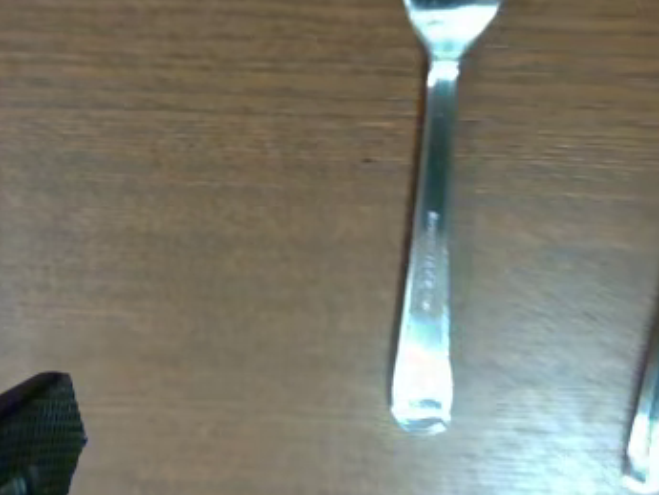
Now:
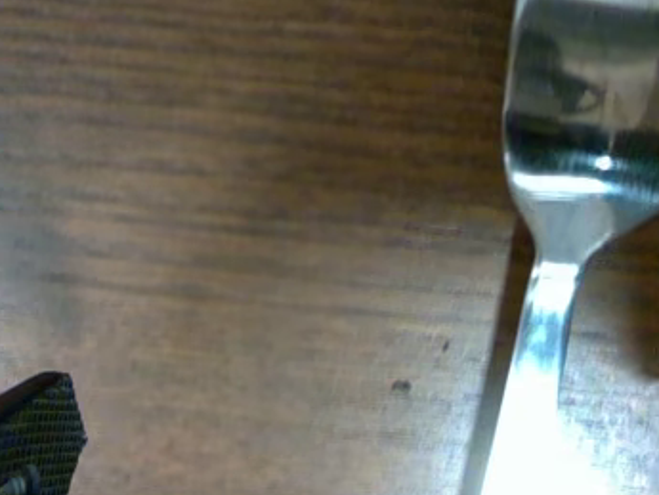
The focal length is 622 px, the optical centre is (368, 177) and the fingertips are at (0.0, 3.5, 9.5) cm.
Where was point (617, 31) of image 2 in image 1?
out of view
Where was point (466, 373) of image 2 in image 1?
[402, 151]
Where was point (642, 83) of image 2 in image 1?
out of view
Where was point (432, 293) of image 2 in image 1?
[379, 101]
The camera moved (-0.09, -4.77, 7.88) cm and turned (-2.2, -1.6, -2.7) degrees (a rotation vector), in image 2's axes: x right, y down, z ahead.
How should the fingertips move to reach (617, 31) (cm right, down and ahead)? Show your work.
Same point in image 1: out of view, so can't triangulate
Depth: about 8.0 cm
Right of the camera = (x - centre x) * depth / focal length = (617 - 368) * 8.0 / 622 = 3.2 cm
Down from the camera = (y - centre y) * depth / focal length = (31 - 177) * 8.0 / 622 = -1.9 cm
Offset = (right, down, depth) - fingertips = (3.2, -1.9, 8.0) - (0.0, 3.5, 9.5) = (3.2, -5.4, -1.5) cm
Between the fingers? no
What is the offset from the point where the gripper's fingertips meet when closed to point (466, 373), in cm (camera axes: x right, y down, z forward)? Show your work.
Same point in image 1: (402, 151)
Lens distortion: small
Corrected for the turn = (402, 151) rotated by (2.2, 1.6, 2.7) degrees = (421, 129)
Disparity in y = 129 - 373 = -244 px
Pixels from centre = 129 - 177 = -48 px
Depth = (focal length * move down - pixels from centre * move ahead) / disparity = (622 * (-4.77) - (-48) * 7.88) / (-244) = (-2966.94 - (-378.24)) / (-244) = -2588.7 / (-244) = 10.6 cm
Right of the camera = (x - centre x) * depth / focal length = (466 - 368) * 10.6 / 622 = 1.7 cm
Down from the camera = (y - centre y) * depth / focal length = (373 - 177) * 10.6 / 622 = 3.3 cm
Offset = (right, down, depth) - fingertips = (1.7, 3.3, 10.6) - (0.0, 3.5, 9.5) = (1.7, -0.2, 1.1) cm
Between the fingers? maybe
